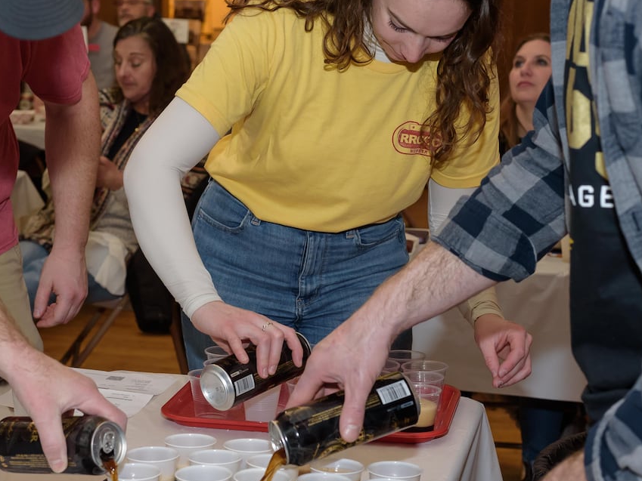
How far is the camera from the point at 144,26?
15.0 feet

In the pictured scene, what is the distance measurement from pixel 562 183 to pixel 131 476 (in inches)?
27.3

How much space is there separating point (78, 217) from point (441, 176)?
83cm

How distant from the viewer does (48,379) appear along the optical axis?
133 cm

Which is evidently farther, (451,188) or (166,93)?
(166,93)

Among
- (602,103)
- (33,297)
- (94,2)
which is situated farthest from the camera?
(94,2)

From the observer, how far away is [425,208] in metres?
8.49

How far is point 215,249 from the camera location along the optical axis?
212 cm

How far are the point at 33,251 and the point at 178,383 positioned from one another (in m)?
2.14

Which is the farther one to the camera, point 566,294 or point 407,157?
point 566,294

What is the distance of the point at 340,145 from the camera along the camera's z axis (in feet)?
6.59

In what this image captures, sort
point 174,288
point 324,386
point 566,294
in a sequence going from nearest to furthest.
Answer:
point 324,386 < point 174,288 < point 566,294

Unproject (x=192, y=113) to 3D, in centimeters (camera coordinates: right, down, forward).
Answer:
(-23, -22, 186)

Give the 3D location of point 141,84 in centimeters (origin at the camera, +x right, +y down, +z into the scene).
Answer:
(-75, -66, 441)

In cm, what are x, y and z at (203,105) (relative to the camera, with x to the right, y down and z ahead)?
(-21, -24, 185)

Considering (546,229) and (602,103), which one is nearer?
(602,103)

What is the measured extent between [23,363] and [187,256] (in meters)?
0.55

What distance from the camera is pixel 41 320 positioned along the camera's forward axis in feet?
7.80

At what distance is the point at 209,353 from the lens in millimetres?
1767

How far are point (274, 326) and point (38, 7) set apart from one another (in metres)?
0.74

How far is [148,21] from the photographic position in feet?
15.3

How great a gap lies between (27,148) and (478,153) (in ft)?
13.2

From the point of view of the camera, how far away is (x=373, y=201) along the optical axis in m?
2.07
